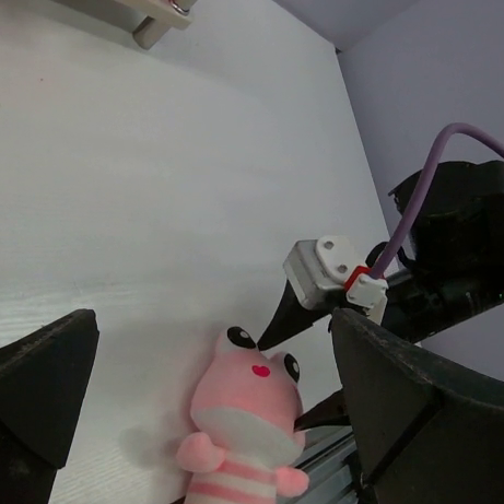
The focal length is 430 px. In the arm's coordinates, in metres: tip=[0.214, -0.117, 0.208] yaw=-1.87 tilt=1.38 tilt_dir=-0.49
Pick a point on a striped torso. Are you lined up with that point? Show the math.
Striped torso: at (235, 494)
Going straight down, the gripper lands at: (7, 382)
Offset right in the image ≈ 0.167 m
Offset up in the image ≈ -0.074 m
Image right, in the arm's axes = (cos(yaw), sin(yaw)) = (cos(-1.87), sin(-1.87)) = (-0.295, -0.956)
Image up, in the arm's axes = (-sin(yaw), cos(yaw)) = (0.956, -0.295)
Move = offset right * image right + offset up * image up = 0.167 * (-0.295, -0.956) + (-0.074) * (0.956, -0.295) = (-0.120, -0.138) m
New position = tip + move = (0.214, -0.117) + (-0.120, -0.138) = (0.094, -0.255) m
Length of the move = sqrt((-0.120)^2 + (-0.138)^2) = 0.183 m
Lined up (within 0.02 m)? 0.183 >= 0.02, so no
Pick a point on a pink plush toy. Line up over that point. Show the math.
Pink plush toy: at (245, 443)
Going straight down, the gripper lands at: (7, 382)
Offset right in the image ≈ 0.169 m
Offset up in the image ≈ -0.037 m
Image right, in the arm's axes = (cos(yaw), sin(yaw)) = (cos(-1.87), sin(-1.87)) = (-0.295, -0.956)
Image up, in the arm's axes = (-sin(yaw), cos(yaw)) = (0.956, -0.295)
Move = offset right * image right + offset up * image up = 0.169 * (-0.295, -0.956) + (-0.037) * (0.956, -0.295) = (-0.085, -0.151) m
New position = tip + move = (0.214, -0.117) + (-0.085, -0.151) = (0.129, -0.268) m
Length of the move = sqrt((-0.085)^2 + (-0.151)^2) = 0.173 m
Lined up already (within 0.02 m)? 0.173 >= 0.02, so no
